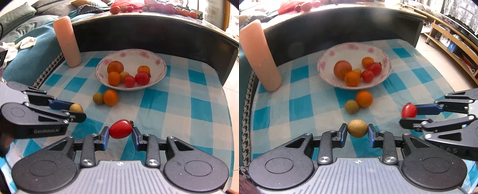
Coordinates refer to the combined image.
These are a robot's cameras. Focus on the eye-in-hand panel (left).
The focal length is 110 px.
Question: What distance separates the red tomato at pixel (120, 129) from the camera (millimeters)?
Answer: Depth: 135 mm.

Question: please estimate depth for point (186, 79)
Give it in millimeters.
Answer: Maybe 260 mm.

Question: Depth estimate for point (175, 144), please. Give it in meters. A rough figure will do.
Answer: Close to 0.08 m.

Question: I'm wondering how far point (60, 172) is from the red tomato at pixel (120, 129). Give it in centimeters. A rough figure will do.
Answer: About 10 cm, straight-line.

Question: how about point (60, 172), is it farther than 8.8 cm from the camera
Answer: no

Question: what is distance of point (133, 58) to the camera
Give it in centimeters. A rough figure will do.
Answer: Close to 33 cm.

